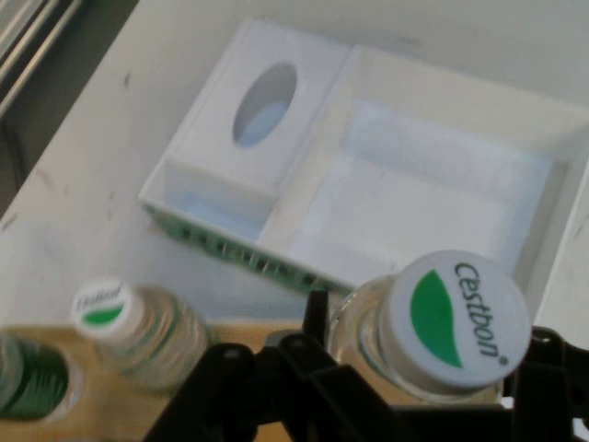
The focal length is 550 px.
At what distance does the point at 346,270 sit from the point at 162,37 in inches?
13.11

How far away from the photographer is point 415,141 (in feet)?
1.676

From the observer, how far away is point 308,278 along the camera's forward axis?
0.409 metres

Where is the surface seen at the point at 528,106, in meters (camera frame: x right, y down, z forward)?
(0.183, -0.090, 0.441)

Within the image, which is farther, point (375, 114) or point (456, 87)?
point (375, 114)

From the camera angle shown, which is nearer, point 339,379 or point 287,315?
point 339,379

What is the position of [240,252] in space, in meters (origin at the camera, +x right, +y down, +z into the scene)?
(-0.043, 0.025, 0.435)

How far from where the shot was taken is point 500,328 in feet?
0.408

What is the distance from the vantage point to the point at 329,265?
47.3 cm

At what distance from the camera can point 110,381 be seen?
1.500ft

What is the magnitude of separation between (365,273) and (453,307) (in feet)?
1.116

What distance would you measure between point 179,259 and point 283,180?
13.4 centimetres

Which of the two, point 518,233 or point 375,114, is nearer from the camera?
point 518,233

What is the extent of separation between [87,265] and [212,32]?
27.8 centimetres

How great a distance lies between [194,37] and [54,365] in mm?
363

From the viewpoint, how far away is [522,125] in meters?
0.464

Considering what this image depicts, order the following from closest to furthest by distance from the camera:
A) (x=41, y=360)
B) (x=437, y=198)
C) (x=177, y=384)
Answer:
(x=177, y=384) → (x=41, y=360) → (x=437, y=198)

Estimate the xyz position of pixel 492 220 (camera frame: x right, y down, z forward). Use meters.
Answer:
(0.166, 0.000, 0.471)

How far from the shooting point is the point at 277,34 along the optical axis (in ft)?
1.602

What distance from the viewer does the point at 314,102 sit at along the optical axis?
0.454 m

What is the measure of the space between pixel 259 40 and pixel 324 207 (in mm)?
157

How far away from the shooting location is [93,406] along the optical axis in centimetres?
45.0

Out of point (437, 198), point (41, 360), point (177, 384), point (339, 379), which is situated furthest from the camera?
point (437, 198)
